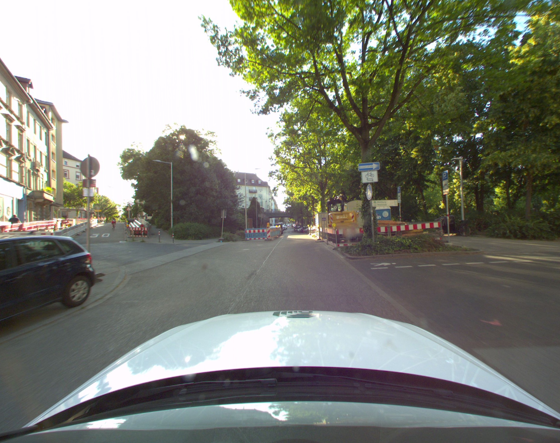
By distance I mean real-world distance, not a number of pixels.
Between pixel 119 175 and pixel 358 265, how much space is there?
183 ft

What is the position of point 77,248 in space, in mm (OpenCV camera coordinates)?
(-4152, 549, 5187)

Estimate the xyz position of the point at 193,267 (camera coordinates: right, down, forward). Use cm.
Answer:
(-310, 160, 886)

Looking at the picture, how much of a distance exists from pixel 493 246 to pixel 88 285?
13.4 metres

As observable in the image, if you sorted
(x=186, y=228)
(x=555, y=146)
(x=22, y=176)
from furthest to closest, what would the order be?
(x=22, y=176), (x=186, y=228), (x=555, y=146)

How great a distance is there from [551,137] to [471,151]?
4432mm

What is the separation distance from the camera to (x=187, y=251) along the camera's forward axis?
13.6 metres

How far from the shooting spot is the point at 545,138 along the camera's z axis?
38.0 ft

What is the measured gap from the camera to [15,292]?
12.7ft

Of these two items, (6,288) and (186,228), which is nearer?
(6,288)

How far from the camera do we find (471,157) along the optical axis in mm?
16168

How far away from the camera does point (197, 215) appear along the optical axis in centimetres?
2649

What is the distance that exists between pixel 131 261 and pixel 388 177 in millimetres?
26079

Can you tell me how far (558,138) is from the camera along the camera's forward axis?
11.4 meters

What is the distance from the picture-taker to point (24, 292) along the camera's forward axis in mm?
4019

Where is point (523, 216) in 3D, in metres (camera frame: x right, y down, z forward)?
(15.04, -0.30, 14.50)

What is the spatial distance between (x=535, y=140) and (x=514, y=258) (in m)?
8.85

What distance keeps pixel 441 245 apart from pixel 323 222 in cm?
1165

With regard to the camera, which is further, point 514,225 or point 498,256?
point 514,225

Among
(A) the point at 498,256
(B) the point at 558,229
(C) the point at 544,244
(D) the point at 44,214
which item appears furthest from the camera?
(D) the point at 44,214

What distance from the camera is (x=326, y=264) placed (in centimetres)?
802

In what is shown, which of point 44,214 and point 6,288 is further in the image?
point 44,214

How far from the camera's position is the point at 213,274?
741 centimetres
